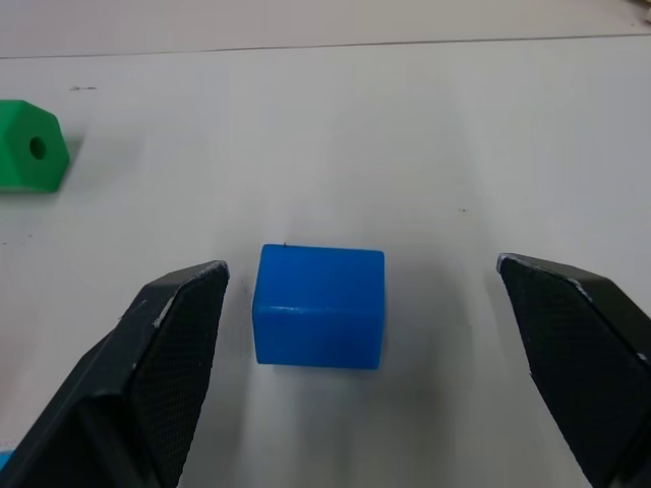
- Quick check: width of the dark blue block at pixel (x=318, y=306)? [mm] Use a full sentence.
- The dark blue block at pixel (x=318, y=306) measures 29 millimeters across.
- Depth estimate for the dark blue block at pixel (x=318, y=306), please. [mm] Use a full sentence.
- The distance between the camera and the dark blue block at pixel (x=318, y=306) comes out to 86 millimeters.
